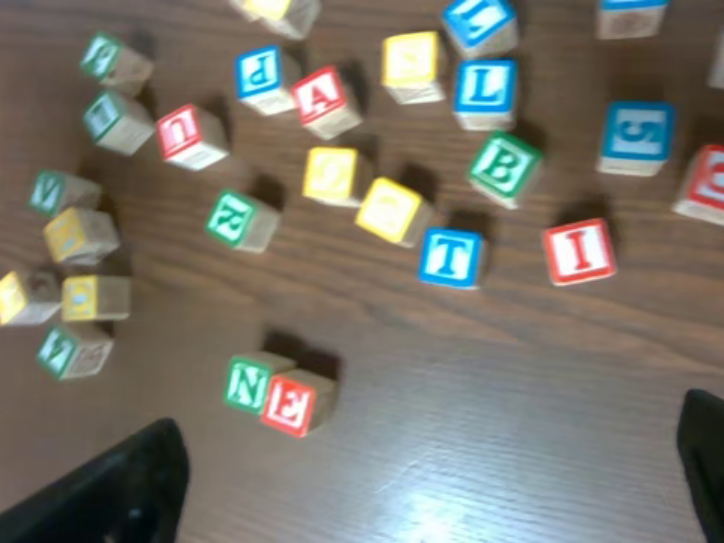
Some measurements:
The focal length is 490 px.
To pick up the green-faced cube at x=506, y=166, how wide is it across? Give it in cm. approx. 3.3 cm
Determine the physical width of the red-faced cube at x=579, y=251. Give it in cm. approx. 3.2 cm
